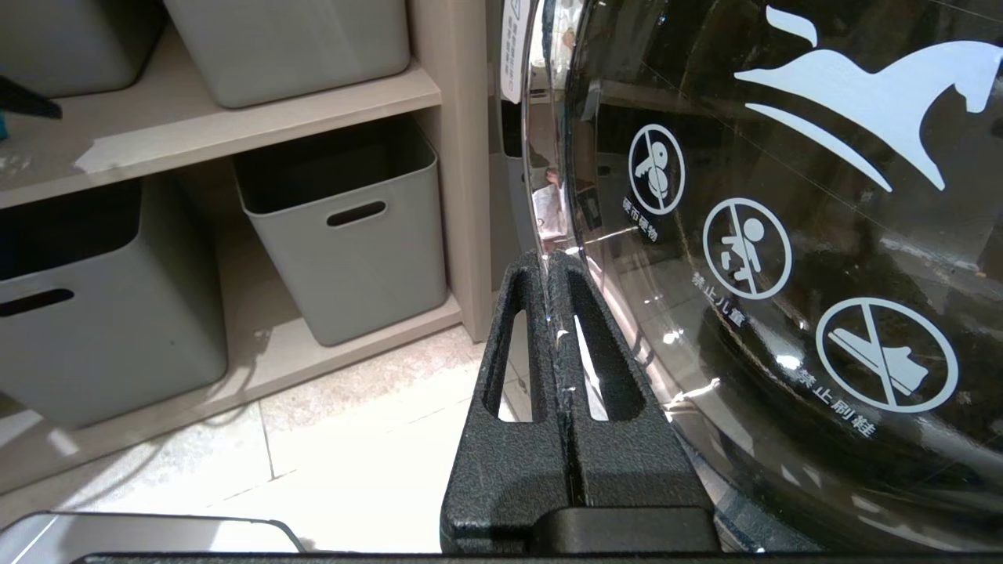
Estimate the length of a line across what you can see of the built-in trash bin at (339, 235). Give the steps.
Physical size ≈ 23.5 cm
Edges: (268, 253), (439, 212)
Apparent size = √((439 - 268)² + (253 - 212)²) = 176 px
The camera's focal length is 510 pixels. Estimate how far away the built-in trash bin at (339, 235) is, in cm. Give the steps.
Distance = focal length × physical size / apparent size = 510 × 23.5 / 176 = 68.1 cm
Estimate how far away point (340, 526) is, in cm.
68.5
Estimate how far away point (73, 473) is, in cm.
73.2
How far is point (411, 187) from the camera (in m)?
0.685
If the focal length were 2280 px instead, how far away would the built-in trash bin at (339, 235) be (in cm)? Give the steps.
Distance = focal length × physical size / apparent size = 2280 × 23.5 / 176 = 304.4 cm
